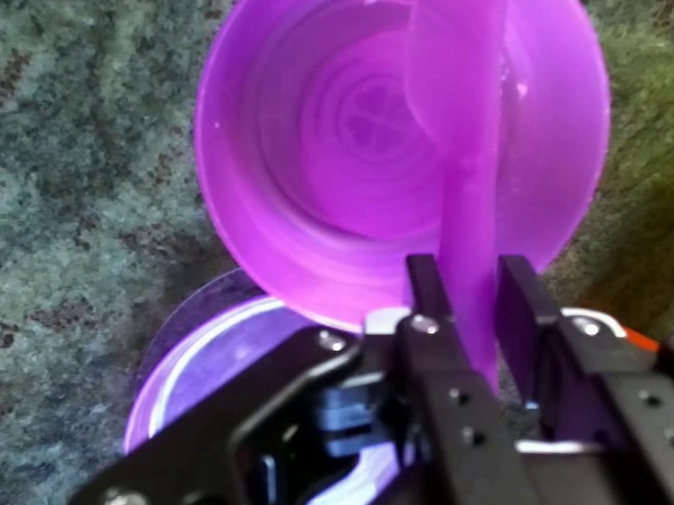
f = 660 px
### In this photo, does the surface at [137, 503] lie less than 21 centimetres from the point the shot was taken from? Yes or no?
yes

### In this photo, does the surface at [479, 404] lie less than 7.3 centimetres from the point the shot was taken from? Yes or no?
no

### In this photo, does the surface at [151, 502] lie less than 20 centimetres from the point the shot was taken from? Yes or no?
yes

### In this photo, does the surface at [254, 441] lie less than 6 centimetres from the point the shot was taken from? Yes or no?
no

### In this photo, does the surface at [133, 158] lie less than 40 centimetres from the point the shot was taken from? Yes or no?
yes

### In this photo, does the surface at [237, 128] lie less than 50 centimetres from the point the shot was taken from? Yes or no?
yes

